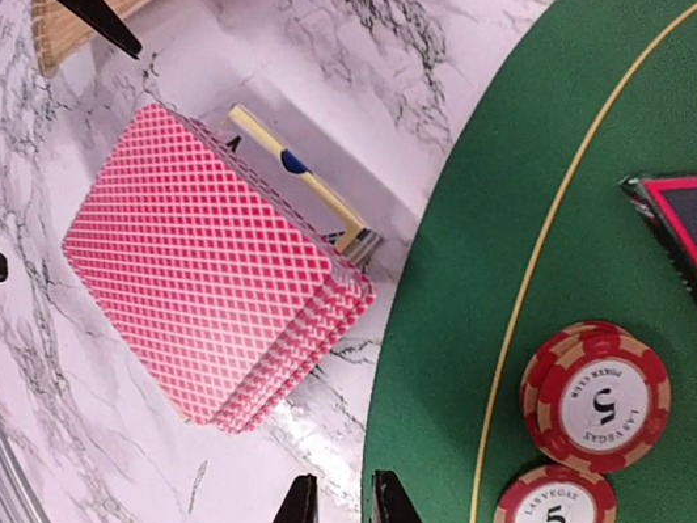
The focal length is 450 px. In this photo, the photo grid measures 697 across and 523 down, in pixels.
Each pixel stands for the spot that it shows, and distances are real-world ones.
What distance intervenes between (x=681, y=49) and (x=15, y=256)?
32.9 centimetres

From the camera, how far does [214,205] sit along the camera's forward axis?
124 millimetres

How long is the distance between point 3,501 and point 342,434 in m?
0.253

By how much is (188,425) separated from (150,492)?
0.043 metres

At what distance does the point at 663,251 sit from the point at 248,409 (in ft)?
0.444

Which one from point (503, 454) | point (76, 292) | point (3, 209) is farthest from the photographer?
point (3, 209)

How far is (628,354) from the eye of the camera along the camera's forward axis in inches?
4.15

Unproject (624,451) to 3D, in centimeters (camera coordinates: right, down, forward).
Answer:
(7.8, 5.3, 10.3)

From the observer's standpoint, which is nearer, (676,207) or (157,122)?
(676,207)

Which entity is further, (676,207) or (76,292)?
(76,292)

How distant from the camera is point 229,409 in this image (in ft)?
0.411

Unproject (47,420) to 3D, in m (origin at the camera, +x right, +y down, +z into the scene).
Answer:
(-0.158, 0.083, 0.191)

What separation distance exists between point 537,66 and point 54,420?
0.876ft

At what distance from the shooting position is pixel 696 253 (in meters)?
0.104

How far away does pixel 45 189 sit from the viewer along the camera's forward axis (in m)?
0.205

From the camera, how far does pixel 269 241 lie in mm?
117

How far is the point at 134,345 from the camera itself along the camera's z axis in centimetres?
12.9

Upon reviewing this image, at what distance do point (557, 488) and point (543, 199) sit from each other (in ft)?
0.292

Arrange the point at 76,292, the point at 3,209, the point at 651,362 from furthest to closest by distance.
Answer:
the point at 3,209 > the point at 76,292 > the point at 651,362

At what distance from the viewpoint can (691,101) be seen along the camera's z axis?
115 mm

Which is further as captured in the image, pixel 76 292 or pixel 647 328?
pixel 76 292

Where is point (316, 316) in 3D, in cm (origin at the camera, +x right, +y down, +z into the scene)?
(-0.9, 1.5, 12.0)

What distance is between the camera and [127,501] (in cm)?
17.1
